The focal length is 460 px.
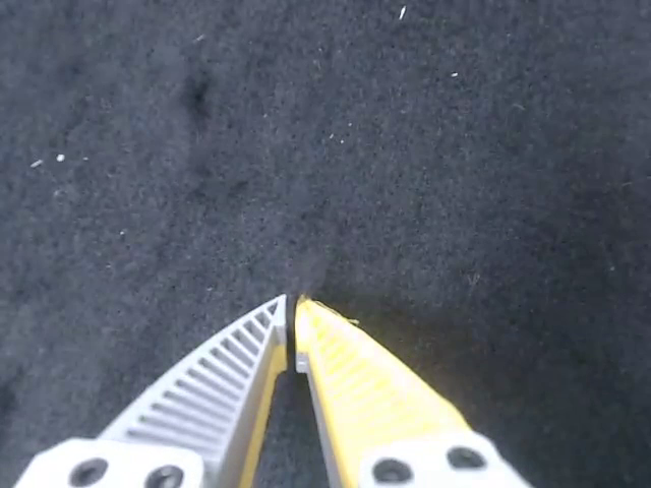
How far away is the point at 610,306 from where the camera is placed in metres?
0.138

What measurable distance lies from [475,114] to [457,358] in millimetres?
74

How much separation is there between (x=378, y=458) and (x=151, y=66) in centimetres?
12.8

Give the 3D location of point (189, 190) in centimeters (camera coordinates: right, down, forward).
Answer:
(-3.8, -1.5, 14.0)

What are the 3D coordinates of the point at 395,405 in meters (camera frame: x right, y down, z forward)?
(0.015, 0.032, 0.089)

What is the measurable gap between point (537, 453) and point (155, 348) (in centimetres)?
11.5

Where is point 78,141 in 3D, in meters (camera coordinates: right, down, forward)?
(-0.072, -0.030, 0.142)

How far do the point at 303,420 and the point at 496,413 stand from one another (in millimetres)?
56

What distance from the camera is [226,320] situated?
0.136 meters

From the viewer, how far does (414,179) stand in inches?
5.55

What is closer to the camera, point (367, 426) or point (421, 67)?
point (367, 426)

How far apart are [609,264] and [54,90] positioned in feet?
0.580

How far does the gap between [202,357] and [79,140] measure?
0.271 feet

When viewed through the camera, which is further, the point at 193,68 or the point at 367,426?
the point at 193,68

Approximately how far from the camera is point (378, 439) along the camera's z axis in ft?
0.269

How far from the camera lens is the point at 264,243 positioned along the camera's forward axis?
139 mm

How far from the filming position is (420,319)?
0.450 ft

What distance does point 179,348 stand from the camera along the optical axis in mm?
136

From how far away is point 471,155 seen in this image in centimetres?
14.2

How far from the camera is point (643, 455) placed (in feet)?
0.439

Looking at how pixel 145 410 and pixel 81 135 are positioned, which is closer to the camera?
pixel 145 410
